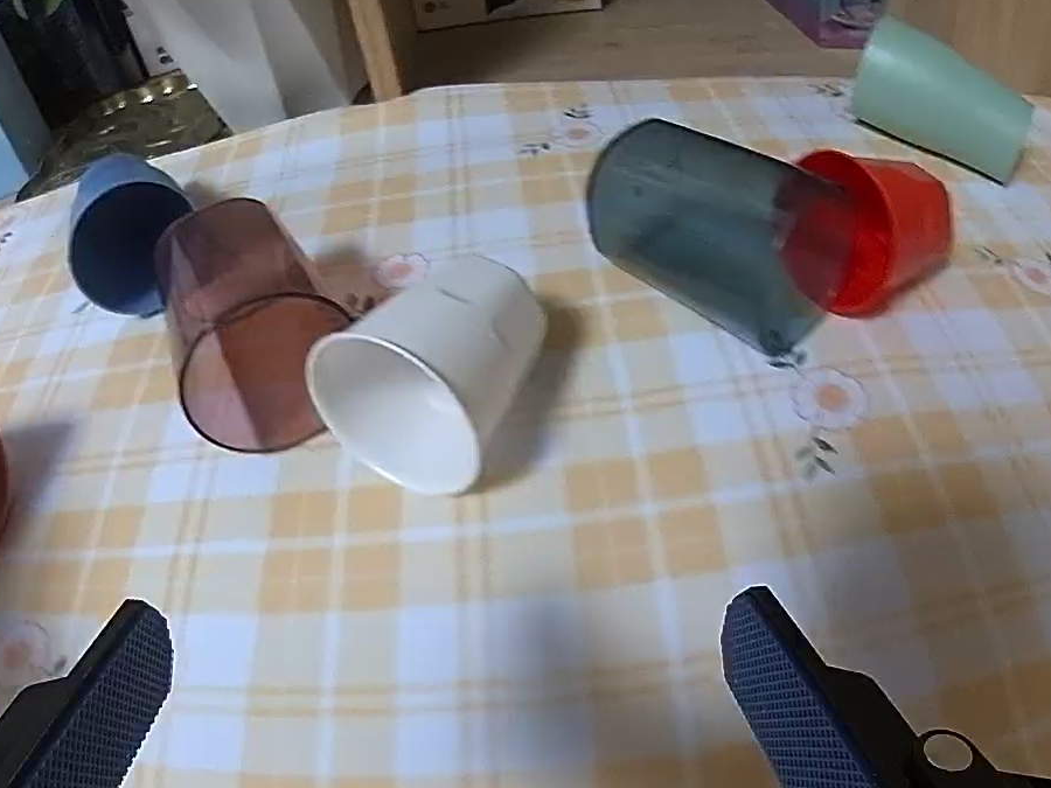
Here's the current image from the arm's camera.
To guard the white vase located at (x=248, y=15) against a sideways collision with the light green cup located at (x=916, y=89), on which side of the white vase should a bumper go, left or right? right
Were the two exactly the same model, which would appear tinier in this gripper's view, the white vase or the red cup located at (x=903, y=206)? the white vase
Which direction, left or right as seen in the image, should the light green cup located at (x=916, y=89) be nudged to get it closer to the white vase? left
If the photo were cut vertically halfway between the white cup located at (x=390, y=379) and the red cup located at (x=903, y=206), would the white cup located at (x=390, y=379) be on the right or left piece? left
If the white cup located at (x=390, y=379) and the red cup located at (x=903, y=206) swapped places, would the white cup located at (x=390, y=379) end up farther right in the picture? yes
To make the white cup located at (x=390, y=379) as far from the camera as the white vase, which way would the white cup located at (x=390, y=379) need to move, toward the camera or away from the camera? away from the camera
